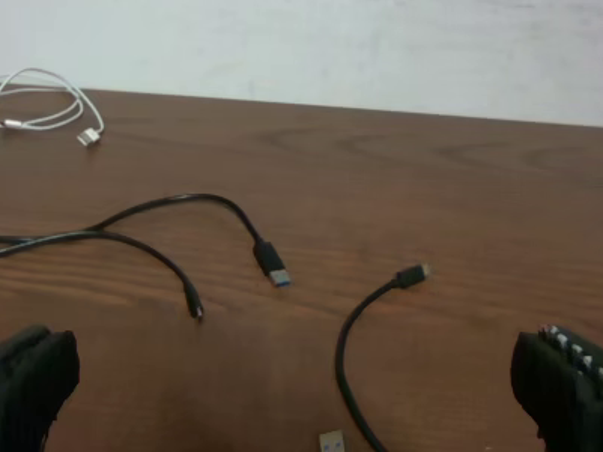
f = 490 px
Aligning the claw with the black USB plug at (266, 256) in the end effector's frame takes 1 in to the left and 5 in down.
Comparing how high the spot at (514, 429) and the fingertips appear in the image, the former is lower.
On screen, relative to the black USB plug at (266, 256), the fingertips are lower.
